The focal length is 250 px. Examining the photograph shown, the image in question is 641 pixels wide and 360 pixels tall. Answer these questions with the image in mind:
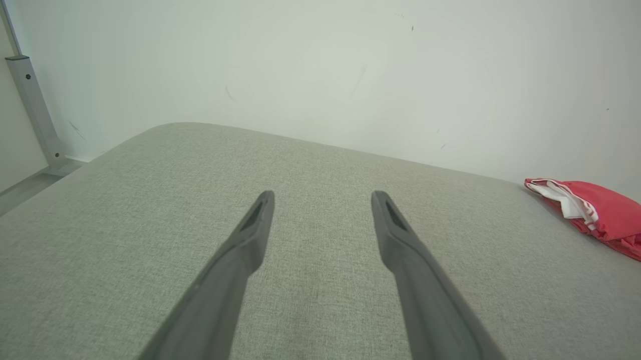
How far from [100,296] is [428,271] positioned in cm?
22.4

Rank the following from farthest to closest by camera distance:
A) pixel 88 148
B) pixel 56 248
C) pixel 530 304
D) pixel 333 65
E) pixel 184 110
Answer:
pixel 88 148 → pixel 184 110 → pixel 333 65 → pixel 530 304 → pixel 56 248

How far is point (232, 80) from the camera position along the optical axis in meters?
0.568

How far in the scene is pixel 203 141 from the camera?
383mm

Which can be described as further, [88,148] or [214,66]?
[88,148]

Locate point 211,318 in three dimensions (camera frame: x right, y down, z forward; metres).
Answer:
(-0.025, 0.034, 0.056)

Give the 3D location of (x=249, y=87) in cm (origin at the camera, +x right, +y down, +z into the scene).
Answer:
(-16.3, -20.5, 57.4)

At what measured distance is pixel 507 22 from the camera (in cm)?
49.0

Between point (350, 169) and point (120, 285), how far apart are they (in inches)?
11.52

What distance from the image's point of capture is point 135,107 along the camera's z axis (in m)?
0.606

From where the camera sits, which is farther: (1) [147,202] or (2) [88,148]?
(2) [88,148]

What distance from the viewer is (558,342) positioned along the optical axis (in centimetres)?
19.5

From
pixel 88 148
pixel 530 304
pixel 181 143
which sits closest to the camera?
pixel 530 304

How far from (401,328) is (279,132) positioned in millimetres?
522

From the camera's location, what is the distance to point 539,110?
57.5 cm

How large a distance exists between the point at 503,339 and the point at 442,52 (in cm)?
53.8

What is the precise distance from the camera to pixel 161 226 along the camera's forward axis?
22.6cm

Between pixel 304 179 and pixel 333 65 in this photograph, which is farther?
pixel 333 65

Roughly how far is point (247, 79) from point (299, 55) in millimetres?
133

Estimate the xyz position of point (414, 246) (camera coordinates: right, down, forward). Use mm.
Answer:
(29, 22, 72)

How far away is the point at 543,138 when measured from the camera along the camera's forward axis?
1.994ft

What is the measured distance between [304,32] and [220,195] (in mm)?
416

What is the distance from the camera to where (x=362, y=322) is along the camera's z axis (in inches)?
7.20
